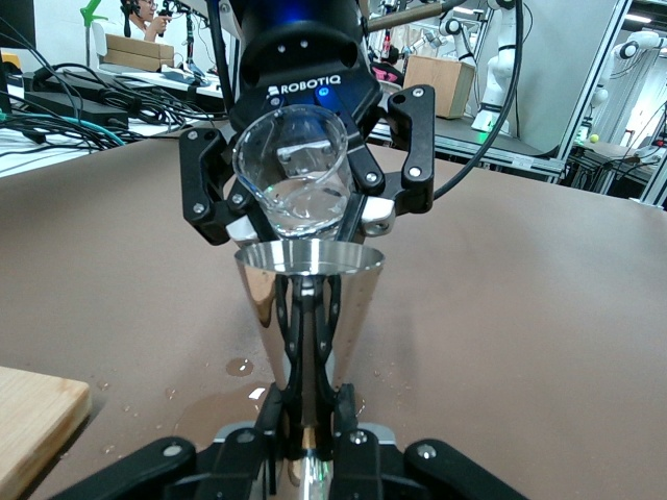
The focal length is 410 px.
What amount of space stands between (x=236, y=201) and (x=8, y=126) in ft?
2.03

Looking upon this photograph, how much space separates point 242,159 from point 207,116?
95.9 cm

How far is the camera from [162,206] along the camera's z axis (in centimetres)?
47.2

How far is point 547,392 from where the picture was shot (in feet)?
0.96

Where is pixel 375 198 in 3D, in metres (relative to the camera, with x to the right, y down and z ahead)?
(0.017, -0.025, 0.180)

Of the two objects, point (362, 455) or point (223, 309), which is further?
point (223, 309)

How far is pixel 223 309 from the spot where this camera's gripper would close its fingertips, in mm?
167

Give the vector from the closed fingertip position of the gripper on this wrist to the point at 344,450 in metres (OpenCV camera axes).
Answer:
(0.012, -0.008, -0.054)

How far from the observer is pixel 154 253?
370 mm

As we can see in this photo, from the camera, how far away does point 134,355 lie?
250mm

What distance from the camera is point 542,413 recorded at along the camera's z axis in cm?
27.2

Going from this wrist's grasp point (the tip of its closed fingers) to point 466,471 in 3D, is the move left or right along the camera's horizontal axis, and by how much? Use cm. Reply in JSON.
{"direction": "right", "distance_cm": 4.3}

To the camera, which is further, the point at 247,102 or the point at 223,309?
the point at 223,309

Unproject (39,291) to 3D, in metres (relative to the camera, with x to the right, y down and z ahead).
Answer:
(-0.217, 0.027, 0.291)

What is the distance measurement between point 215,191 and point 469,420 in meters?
0.21

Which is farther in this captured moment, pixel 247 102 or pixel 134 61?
pixel 134 61

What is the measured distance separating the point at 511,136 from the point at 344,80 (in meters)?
2.36

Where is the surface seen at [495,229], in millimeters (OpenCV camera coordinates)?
(249, -39, 633)

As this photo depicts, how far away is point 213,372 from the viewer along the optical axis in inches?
9.89

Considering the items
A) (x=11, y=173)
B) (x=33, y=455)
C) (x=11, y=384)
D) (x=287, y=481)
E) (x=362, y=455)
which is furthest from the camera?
(x=11, y=173)

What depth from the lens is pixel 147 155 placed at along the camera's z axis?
25.43 inches

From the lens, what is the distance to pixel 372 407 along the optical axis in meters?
0.25

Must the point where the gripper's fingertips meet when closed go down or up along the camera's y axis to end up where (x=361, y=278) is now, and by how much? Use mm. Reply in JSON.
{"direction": "up", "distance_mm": 55}

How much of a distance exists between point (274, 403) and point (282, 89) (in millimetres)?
159

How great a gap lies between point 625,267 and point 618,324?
222 millimetres

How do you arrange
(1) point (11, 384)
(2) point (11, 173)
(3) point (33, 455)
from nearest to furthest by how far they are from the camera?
(3) point (33, 455) → (1) point (11, 384) → (2) point (11, 173)

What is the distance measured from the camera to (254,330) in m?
0.29
